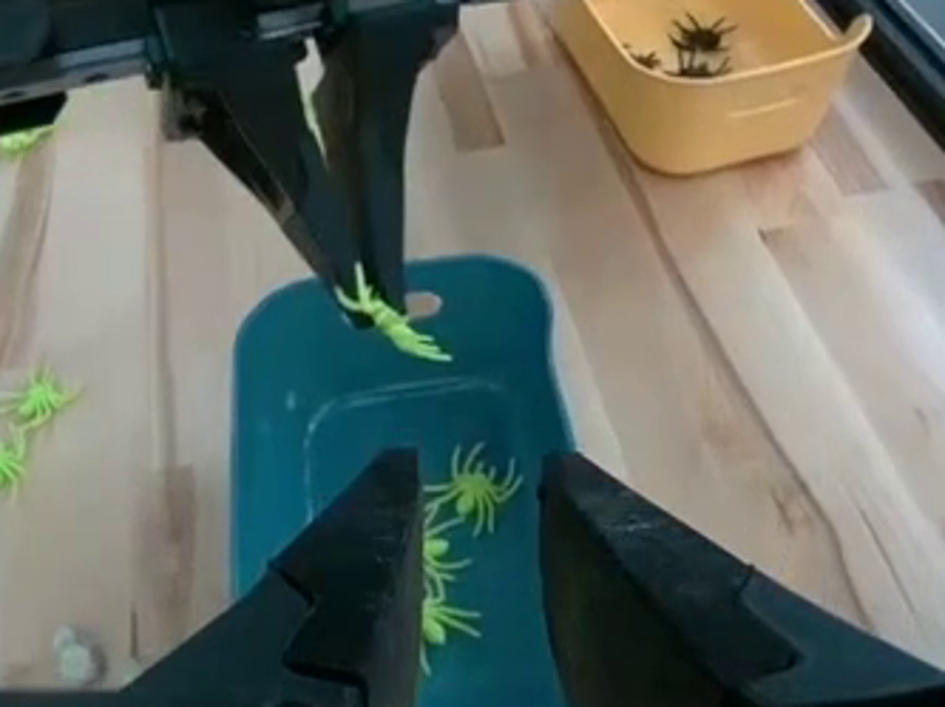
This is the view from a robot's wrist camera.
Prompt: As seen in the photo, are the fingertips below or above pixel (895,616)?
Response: above

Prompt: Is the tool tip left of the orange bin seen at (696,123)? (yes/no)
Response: yes

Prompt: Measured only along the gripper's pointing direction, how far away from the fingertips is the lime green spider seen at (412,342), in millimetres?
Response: 134 millimetres

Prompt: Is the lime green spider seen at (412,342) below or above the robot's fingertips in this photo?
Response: above

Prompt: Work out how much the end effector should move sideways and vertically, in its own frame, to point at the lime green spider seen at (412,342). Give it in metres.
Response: left: 0.010 metres and down: 0.030 metres

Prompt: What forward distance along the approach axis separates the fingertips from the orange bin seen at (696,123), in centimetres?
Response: 29.1 centimetres

